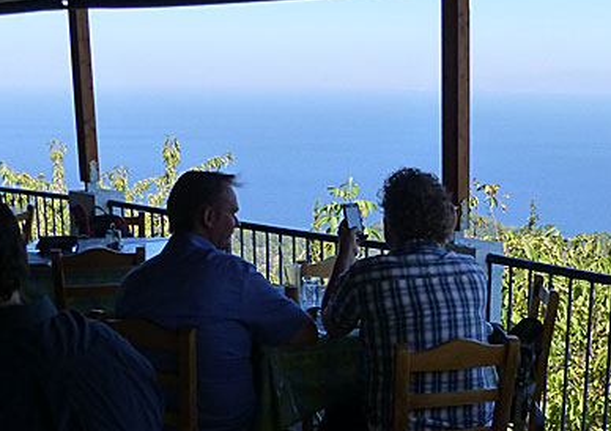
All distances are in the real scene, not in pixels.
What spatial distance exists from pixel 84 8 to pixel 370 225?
3.67 meters

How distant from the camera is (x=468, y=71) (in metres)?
5.44

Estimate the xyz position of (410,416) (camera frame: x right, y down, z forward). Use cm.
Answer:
(34, 66, 289)

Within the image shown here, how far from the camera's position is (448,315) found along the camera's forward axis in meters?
2.93

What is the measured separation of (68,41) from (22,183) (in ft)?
19.8

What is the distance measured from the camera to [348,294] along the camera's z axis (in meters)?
2.98

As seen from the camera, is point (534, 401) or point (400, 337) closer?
point (400, 337)

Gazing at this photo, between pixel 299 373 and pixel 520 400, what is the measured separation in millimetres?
910

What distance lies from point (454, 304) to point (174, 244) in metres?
0.95

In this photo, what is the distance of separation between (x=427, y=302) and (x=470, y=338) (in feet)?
0.67

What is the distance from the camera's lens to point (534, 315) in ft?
12.5

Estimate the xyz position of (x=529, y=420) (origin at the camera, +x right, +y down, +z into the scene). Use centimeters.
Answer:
(92, 84, 352)

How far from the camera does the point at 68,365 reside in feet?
5.24

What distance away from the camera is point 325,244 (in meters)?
5.94

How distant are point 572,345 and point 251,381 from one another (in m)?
6.65

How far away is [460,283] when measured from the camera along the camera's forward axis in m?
2.95

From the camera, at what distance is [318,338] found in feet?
10.3

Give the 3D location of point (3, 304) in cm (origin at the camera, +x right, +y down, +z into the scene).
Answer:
(-54, 16, 169)

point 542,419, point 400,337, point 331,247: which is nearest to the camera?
point 400,337

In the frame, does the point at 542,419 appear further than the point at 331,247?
No

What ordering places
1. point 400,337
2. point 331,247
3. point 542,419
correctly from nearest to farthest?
point 400,337
point 542,419
point 331,247

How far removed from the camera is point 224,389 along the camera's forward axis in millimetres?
3090
